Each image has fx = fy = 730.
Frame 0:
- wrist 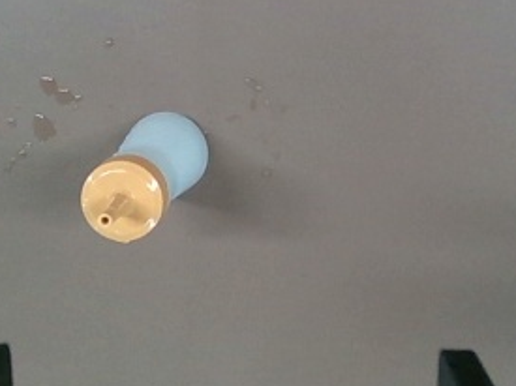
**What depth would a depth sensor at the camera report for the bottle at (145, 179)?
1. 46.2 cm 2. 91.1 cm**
1.

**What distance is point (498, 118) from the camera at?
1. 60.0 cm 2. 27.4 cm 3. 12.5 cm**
1.

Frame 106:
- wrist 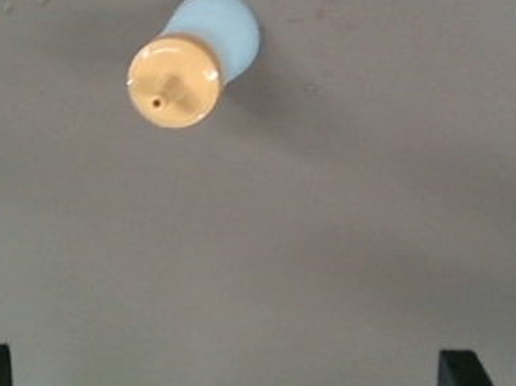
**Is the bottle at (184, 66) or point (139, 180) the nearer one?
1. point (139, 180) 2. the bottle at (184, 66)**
2.

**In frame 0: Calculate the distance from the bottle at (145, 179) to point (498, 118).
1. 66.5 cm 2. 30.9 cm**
2.

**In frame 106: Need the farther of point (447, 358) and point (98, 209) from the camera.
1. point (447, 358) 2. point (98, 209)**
2.

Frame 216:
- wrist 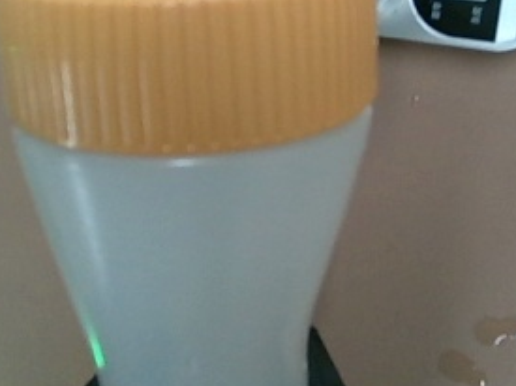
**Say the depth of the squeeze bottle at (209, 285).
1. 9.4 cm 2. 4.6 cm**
1.

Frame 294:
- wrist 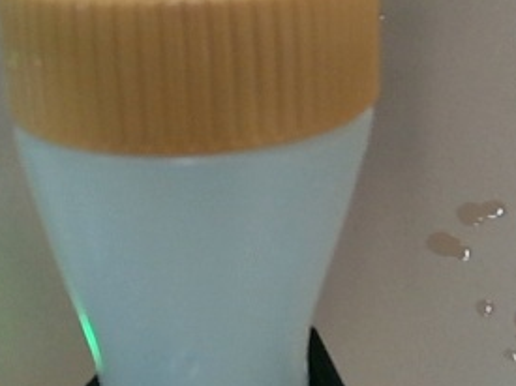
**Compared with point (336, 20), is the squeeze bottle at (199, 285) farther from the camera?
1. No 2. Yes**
1.

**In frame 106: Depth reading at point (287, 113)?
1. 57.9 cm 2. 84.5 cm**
1.

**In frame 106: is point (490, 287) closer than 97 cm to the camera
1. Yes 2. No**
1.

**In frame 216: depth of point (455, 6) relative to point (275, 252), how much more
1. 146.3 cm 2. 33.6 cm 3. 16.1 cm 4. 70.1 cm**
3.

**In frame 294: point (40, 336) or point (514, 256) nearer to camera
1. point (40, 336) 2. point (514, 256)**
2.

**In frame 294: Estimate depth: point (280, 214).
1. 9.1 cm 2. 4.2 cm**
1.

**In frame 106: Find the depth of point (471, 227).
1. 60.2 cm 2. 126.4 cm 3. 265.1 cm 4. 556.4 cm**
1.

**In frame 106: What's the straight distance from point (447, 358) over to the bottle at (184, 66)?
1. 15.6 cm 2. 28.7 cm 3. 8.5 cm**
2.

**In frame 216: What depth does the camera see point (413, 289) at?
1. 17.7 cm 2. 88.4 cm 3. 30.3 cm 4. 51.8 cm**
3.

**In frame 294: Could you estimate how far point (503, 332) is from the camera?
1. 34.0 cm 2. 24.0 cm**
1.

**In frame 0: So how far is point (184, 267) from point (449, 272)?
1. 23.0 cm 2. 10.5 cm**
1.

